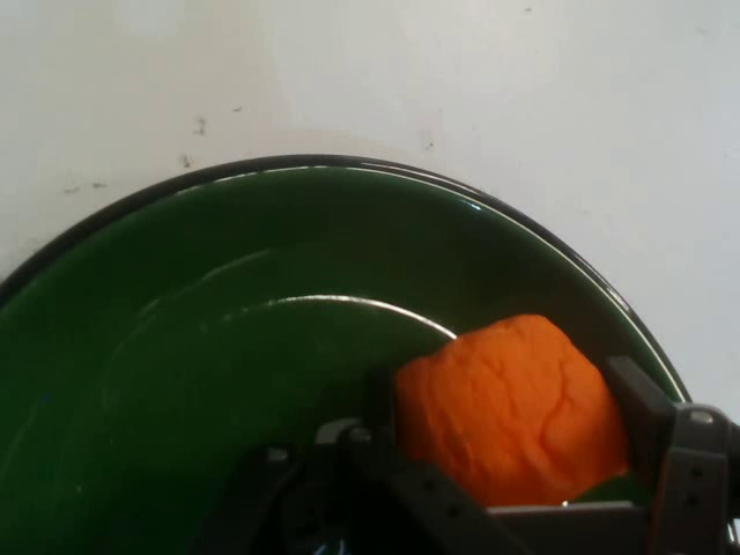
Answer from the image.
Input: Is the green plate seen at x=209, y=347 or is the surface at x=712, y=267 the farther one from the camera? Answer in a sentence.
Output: Ranking the green plate seen at x=209, y=347 and the surface at x=712, y=267 by depth, the farther comes out as the surface at x=712, y=267.
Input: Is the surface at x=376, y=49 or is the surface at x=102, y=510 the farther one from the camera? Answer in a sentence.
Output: Ranking the surface at x=376, y=49 and the surface at x=102, y=510 by depth, the farther comes out as the surface at x=376, y=49.
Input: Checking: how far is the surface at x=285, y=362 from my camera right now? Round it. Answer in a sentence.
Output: The surface at x=285, y=362 lies at roughly 21 centimeters from the camera.
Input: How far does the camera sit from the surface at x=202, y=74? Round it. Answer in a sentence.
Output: The surface at x=202, y=74 is at a depth of 23 centimeters.
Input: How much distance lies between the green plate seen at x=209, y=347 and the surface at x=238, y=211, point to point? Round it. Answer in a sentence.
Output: The actual distance between the green plate seen at x=209, y=347 and the surface at x=238, y=211 is close to 4 centimeters.
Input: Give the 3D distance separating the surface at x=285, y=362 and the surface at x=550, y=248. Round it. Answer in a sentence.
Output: The direct distance between the surface at x=285, y=362 and the surface at x=550, y=248 works out to 9 centimeters.
